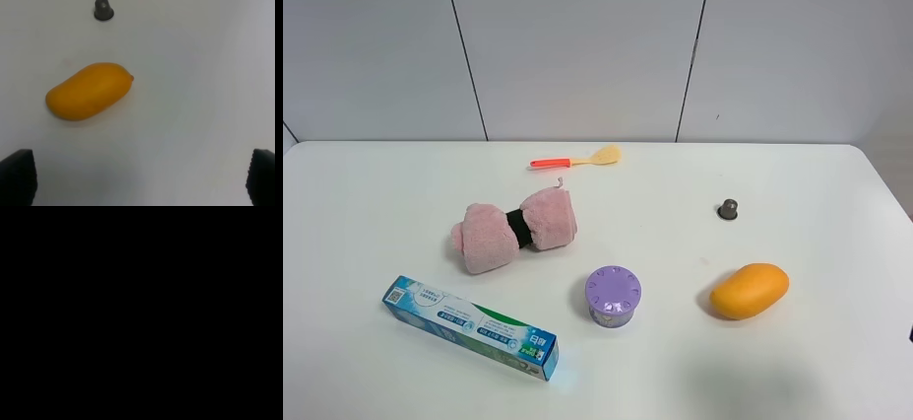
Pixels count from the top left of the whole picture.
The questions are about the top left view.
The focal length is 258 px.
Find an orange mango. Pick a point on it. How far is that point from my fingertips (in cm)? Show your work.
Where the fingertips would meet: pixel (146, 171), depth ~ 12.0 cm
Orange mango: pixel (89, 90), depth ~ 34.0 cm
Forward = object depth - fingertip depth = 34.0 - 12.0 = 22.0 cm
Right of the fingertips ~ -6.6 cm
Down from the fingertips ~ -5.0 cm
Total distance = sqrt(forward**2 + right**2 + down**2) = sqrt(22.0**2 + (-6.6)**2 + (-5.0)**2) = 23.5 cm
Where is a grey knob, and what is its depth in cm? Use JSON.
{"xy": [103, 10], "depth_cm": 44.5}
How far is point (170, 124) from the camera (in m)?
0.369
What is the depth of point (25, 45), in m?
0.442
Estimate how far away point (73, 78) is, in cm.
35.7
